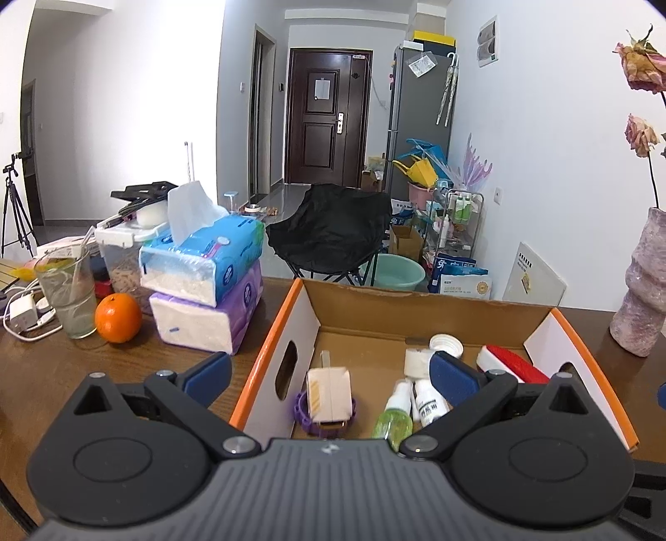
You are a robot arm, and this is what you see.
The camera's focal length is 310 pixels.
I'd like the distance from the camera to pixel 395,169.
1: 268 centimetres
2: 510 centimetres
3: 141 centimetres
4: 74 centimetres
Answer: 1
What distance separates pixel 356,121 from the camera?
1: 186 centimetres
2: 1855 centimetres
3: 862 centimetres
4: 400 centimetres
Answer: 4
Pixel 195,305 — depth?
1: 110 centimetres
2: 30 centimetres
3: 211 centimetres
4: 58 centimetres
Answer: 2
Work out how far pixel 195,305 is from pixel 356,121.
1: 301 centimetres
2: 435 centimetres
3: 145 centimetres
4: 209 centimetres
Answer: 2
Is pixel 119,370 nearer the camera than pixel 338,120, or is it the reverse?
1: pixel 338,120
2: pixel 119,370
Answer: 2
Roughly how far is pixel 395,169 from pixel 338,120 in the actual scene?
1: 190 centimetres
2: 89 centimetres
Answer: 1
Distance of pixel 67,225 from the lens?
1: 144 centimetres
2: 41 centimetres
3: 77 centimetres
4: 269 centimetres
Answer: 4
